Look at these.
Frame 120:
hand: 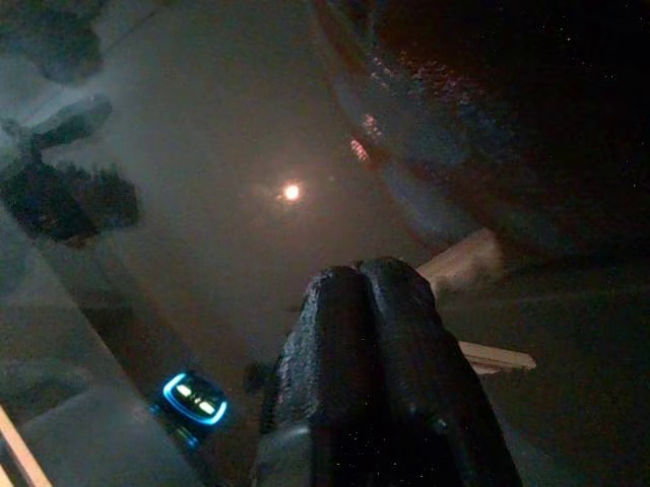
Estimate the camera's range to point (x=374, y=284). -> 0.083 metres
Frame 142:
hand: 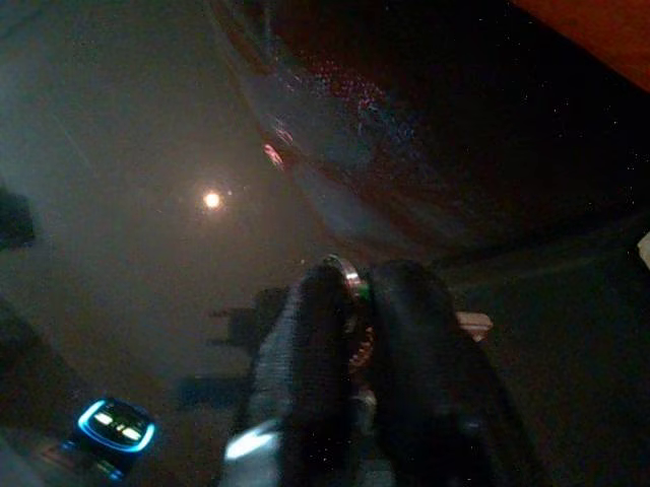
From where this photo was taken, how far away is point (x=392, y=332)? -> 0.071 metres
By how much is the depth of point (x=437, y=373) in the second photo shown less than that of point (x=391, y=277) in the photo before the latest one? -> 0.021 metres
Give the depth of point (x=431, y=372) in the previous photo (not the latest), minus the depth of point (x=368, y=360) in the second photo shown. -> -0.020 metres
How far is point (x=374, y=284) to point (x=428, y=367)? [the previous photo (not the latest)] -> 0.024 metres
